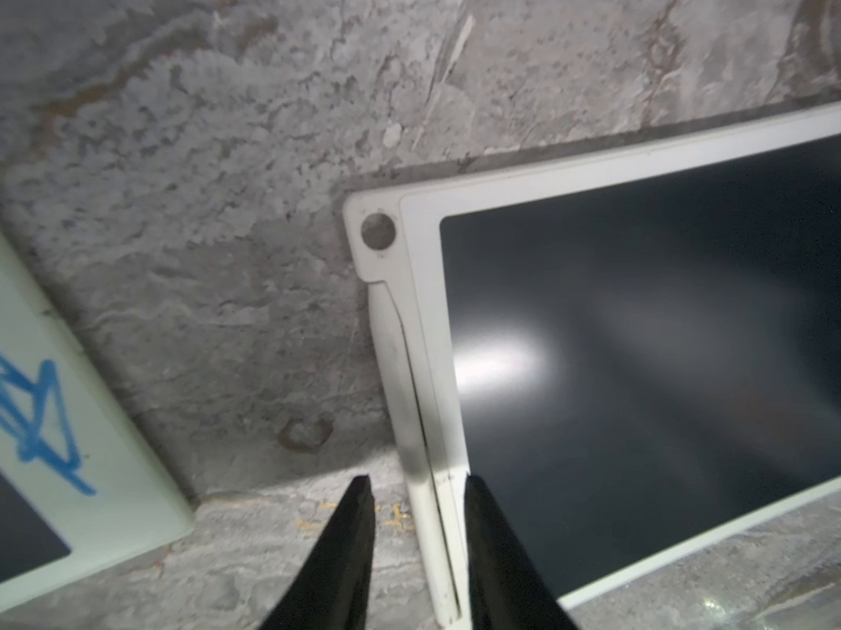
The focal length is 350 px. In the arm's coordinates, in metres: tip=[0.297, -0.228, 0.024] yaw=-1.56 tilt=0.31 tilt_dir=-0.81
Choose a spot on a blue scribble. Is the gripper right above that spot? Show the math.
Blue scribble: pixel (4, 375)
Spot straight below the gripper: (412, 467)
Error right in the image ≈ -0.091 m
Error up in the image ≈ 0.040 m
Image right, in the arm's axes = (cos(yaw), sin(yaw)) = (cos(-1.56), sin(-1.56)) = (0.011, -1.000)
Image up, in the arm's axes = (-sin(yaw), cos(yaw)) = (1.000, 0.011)
Move = error right × image right + error up × image up = -0.091 × (0.011, -1.000) + 0.040 × (1.000, 0.011) = (0.039, 0.091) m
Goal = tip + move = (0.297, -0.228) + (0.039, 0.091) = (0.336, -0.137) m
Distance to move = √(0.039² + 0.091²) = 0.099 m
Lined up (within 0.02 m)? 0.099 ≥ 0.02, so no
